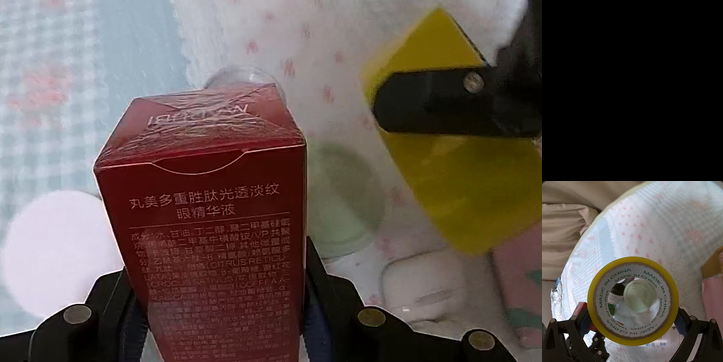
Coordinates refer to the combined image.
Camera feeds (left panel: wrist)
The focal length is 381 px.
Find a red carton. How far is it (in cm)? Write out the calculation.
Location: (208, 216)
Edges: (122, 257), (305, 239)
Apparent size = sqrt((305 - 122)^2 + (257 - 239)^2) = 184 px
Real size: about 3.9 cm
Depth = focal length * real size / apparent size = 381 * 3.9 / 184 = 8.1 cm
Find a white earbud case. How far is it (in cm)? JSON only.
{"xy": [423, 284], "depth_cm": 21.0}
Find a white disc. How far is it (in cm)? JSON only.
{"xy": [47, 253], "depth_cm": 16.8}
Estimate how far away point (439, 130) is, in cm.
9.9
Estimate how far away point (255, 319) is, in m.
0.087
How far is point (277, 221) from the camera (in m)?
0.075
